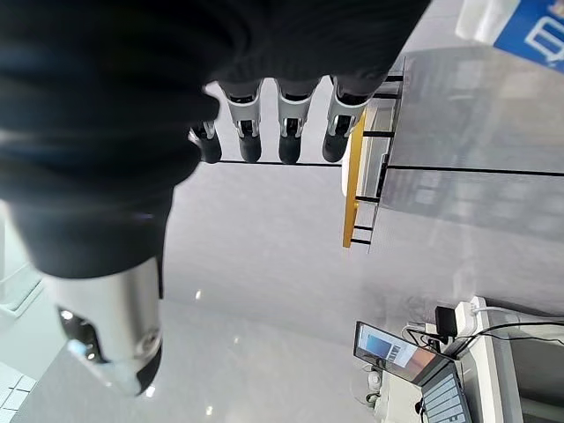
**Question:** Is the camera more than 7 cm away from the spot at pixel <238, 74>? Reply YES or NO.
**Answer:** YES.

**Question:** What margin of depth does the spot at pixel <140, 318> have over the spot at pixel <247, 23>? Tell me briefly.
**Answer:** 2.1 cm, approximately.

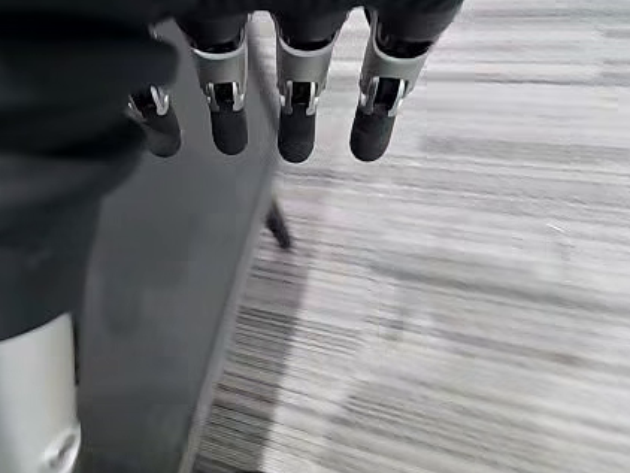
**Question:** Is the camera more than 100 cm away from the spot at pixel <541, 146>? Reply YES or NO.
**Answer:** NO.

